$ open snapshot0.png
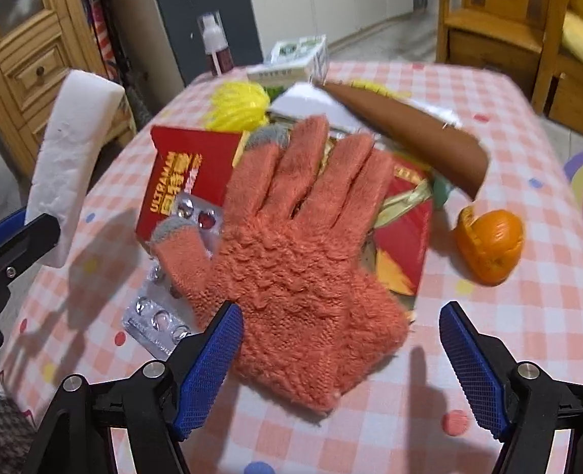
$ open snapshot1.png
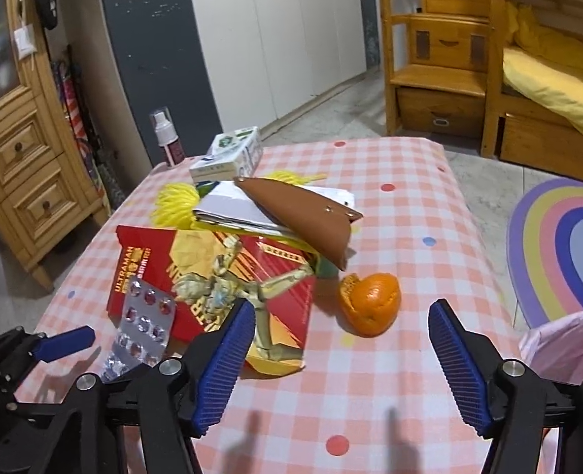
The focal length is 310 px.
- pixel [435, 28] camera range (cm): 112
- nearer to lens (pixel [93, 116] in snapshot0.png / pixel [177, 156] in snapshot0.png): pixel [93, 116] in snapshot0.png
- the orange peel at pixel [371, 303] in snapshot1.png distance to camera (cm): 19
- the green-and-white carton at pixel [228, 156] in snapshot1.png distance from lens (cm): 36
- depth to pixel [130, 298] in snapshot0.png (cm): 18
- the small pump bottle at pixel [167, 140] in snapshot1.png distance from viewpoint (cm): 45
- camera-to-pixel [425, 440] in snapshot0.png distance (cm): 10
